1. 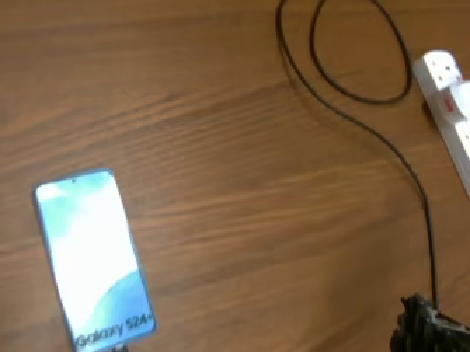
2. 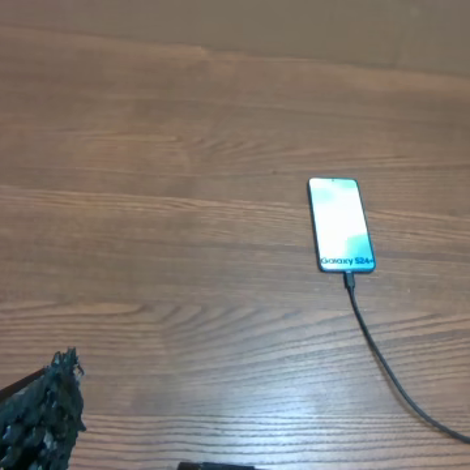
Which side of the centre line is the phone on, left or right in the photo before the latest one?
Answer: left
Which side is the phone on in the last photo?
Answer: right
